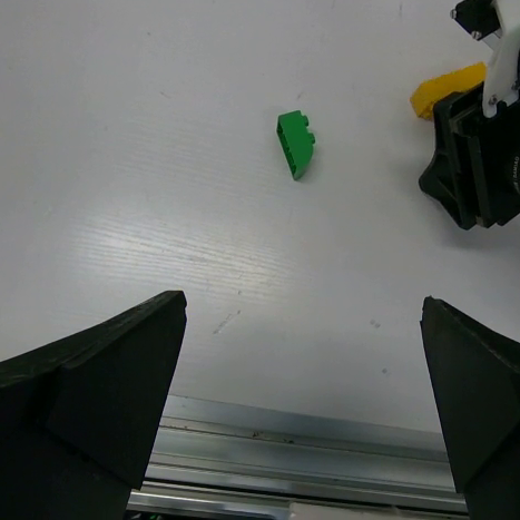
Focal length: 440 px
### Which way does the smaller yellow lego at pixel <421, 96> travel if it's shoved inward, toward the photo's middle, left or right? Format: JSON
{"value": "left"}

### Suppose the smaller yellow lego at pixel <421, 96> gets nudged to the left in the picture; would it end up more centred? Format: JSON
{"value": "yes"}

